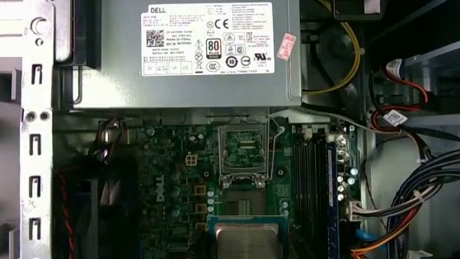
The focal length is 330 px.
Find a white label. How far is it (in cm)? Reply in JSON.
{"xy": [222, 37], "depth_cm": 19.2}
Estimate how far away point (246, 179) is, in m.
0.329
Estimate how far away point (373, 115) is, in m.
0.309
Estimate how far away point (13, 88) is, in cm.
30.0
